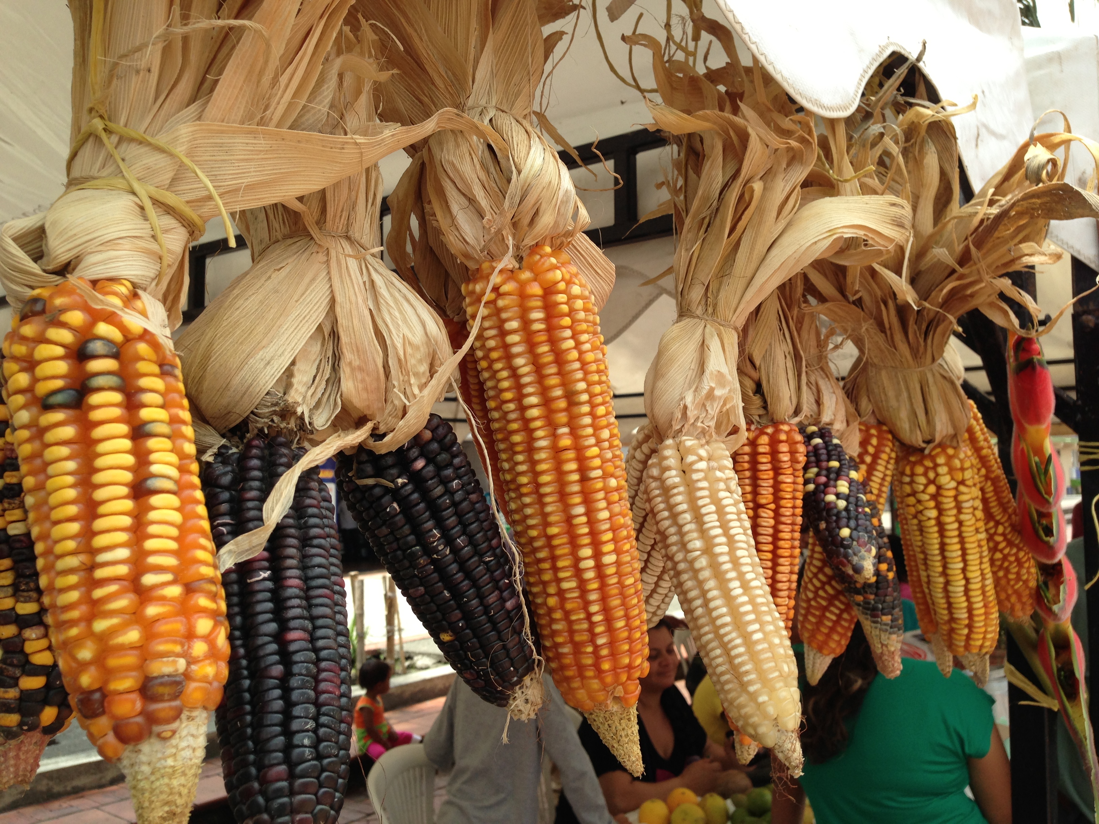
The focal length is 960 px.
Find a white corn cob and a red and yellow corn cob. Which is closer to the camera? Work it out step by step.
White corn cob: at (728, 592), depth: about 46.9 cm
Red and yellow corn cob: at (564, 483), depth: about 42.2 cm
Depths: 42.2 < 46.9
Closer: red and yellow corn cob
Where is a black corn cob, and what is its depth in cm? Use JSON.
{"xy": [444, 554], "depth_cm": 39.7}
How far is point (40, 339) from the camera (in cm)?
30.5
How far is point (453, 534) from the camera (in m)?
0.400
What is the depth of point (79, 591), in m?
0.294
